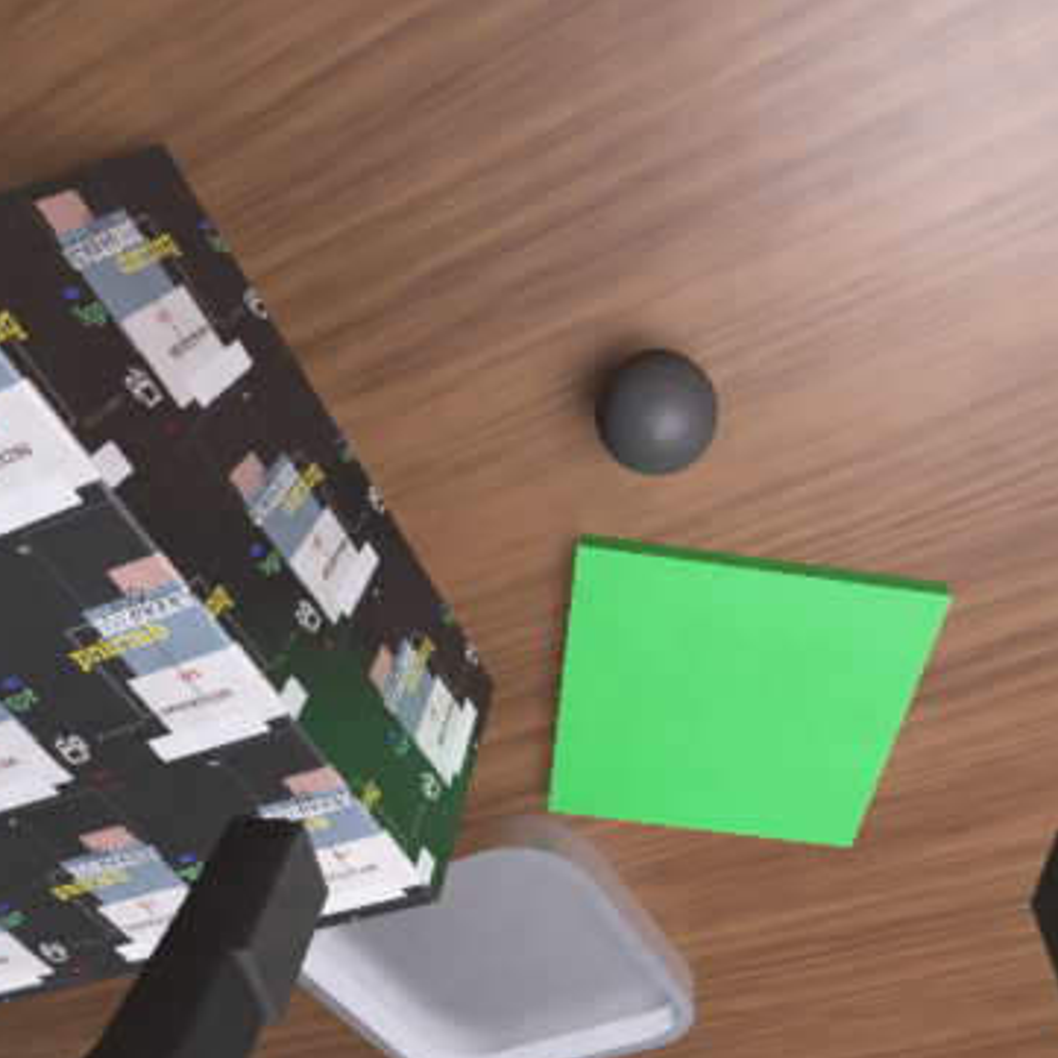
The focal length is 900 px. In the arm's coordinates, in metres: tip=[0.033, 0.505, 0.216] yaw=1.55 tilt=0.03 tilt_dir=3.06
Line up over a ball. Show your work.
Ball: pixel (657, 411)
Spot straight below the gripper: (675, 462)
Error right in the picture: about -0.004 m
Error up in the picture: about 0.013 m
Picture right, in the arm's axes = (cos(yaw), sin(yaw)) = (cos(1.55), sin(1.55)) = (0.021, 1.000)
Picture up, in the arm's axes = (-sin(yaw), cos(yaw)) = (-1.000, 0.021)
Move = error right * picture right + error up * picture up = -0.004 * (0.021, 1.000) + 0.013 * (-1.000, 0.021) = (-0.013, -0.004) m
Target = tip + move = (0.033, 0.505) + (-0.013, -0.004) = (0.020, 0.501) m
Length of the move = sqrt((-0.013)^2 + (-0.004)^2) = 0.014 m
Lined up already (within 0.02 m)? 0.014 < 0.02, so yes
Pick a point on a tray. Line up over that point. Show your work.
Tray: pixel (508, 965)
Spot straight below the gripper: (675, 462)
Error right in the picture: about -0.068 m
Error up in the picture: about -0.239 m
Picture right, in the arm's axes = (cos(yaw), sin(yaw)) = (cos(1.55), sin(1.55)) = (0.021, 1.000)
Picture up, in the arm's axes = (-sin(yaw), cos(yaw)) = (-1.000, 0.021)
Move = error right * picture right + error up * picture up = -0.068 * (0.021, 1.000) + (-0.239) * (-1.000, 0.021) = (0.238, -0.073) m
Target = tip + move = (0.033, 0.505) + (0.238, -0.073) = (0.271, 0.432) m
Length of the move = sqrt(0.238^2 + (-0.073)^2) = 0.249 m
Lined up already (within 0.02 m)? 0.249 >= 0.02, so no
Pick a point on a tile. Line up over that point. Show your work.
Tile: pixel (734, 687)
Spot straight below the gripper: (675, 462)
Error right in the picture: about 0.019 m
Error up in the picture: about -0.086 m
Picture right, in the arm's axes = (cos(yaw), sin(yaw)) = (cos(1.55), sin(1.55)) = (0.021, 1.000)
Picture up, in the arm's axes = (-sin(yaw), cos(yaw)) = (-1.000, 0.021)
Move = error right * picture right + error up * picture up = 0.019 * (0.021, 1.000) + (-0.086) * (-1.000, 0.021) = (0.086, 0.017) m
Target = tip + move = (0.033, 0.505) + (0.086, 0.017) = (0.119, 0.522) m
Length of the move = sqrt(0.086^2 + 0.017^2) = 0.088 m
Lined up already (within 0.02 m)? 0.088 >= 0.02, so no
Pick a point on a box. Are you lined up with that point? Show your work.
Box: pixel (98, 605)
Spot straight below the gripper: (675, 462)
Error right in the picture: about -0.110 m
Error up in the picture: about -0.002 m
Picture right, in the arm's axes = (cos(yaw), sin(yaw)) = (cos(1.55), sin(1.55)) = (0.021, 1.000)
Picture up, in the arm's axes = (-sin(yaw), cos(yaw)) = (-1.000, 0.021)
Move = error right * picture right + error up * picture up = -0.110 * (0.021, 1.000) + (-0.002) * (-1.000, 0.021) = (0.000, -0.110) m
Target = tip + move = (0.033, 0.505) + (0.000, -0.110) = (0.033, 0.395) m
Length of the move = sqrt(0.000^2 + (-0.110)^2) = 0.110 m
Lined up (within 0.02 m)? 0.110 >= 0.02, so no
